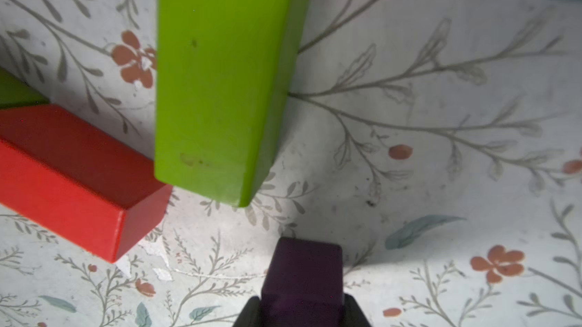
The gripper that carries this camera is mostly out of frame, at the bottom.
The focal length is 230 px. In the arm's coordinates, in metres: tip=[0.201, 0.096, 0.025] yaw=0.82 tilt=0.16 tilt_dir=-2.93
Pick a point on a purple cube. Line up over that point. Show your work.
Purple cube: at (301, 290)
Where the gripper would land: (305, 309)
Error right in the image ≈ -0.001 m
Error up in the image ≈ 0.017 m
Image right, in the arm's axes = (cos(yaw), sin(yaw)) = (cos(0.82), sin(0.82)) = (0.682, 0.731)
Image up, in the arm's axes = (-sin(yaw), cos(yaw)) = (-0.731, 0.682)
Move = error right * image right + error up * image up = -0.001 * (0.682, 0.731) + 0.017 * (-0.731, 0.682) = (-0.013, 0.011) m
Target = tip + move = (0.201, 0.096) + (-0.013, 0.011) = (0.188, 0.107) m
Distance to move = sqrt((-0.013)^2 + 0.011^2) = 0.017 m
Lined up before moving (within 0.02 m)? 0.017 < 0.02, so yes
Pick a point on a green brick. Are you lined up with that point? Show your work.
Green brick: at (218, 80)
Where the gripper would land: (305, 309)
Error right in the image ≈ -0.021 m
Error up in the image ≈ 0.081 m
Image right, in the arm's axes = (cos(yaw), sin(yaw)) = (cos(0.82), sin(0.82)) = (0.682, 0.731)
Image up, in the arm's axes = (-sin(yaw), cos(yaw)) = (-0.731, 0.682)
Move = error right * image right + error up * image up = -0.021 * (0.682, 0.731) + 0.081 * (-0.731, 0.682) = (-0.074, 0.040) m
Target = tip + move = (0.201, 0.096) + (-0.074, 0.040) = (0.127, 0.136) m
Distance to move = sqrt((-0.074)^2 + 0.040^2) = 0.084 m
Lined up (within 0.02 m)? 0.084 >= 0.02, so no
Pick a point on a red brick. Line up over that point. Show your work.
Red brick: at (72, 182)
Where the gripper would land: (305, 309)
Error right in the image ≈ -0.079 m
Error up in the image ≈ 0.051 m
Image right, in the arm's axes = (cos(yaw), sin(yaw)) = (cos(0.82), sin(0.82)) = (0.682, 0.731)
Image up, in the arm's axes = (-sin(yaw), cos(yaw)) = (-0.731, 0.682)
Move = error right * image right + error up * image up = -0.079 * (0.682, 0.731) + 0.051 * (-0.731, 0.682) = (-0.091, -0.023) m
Target = tip + move = (0.201, 0.096) + (-0.091, -0.023) = (0.110, 0.073) m
Distance to move = sqrt((-0.091)^2 + (-0.023)^2) = 0.094 m
Lined up before moving (within 0.02 m)? 0.094 >= 0.02, so no
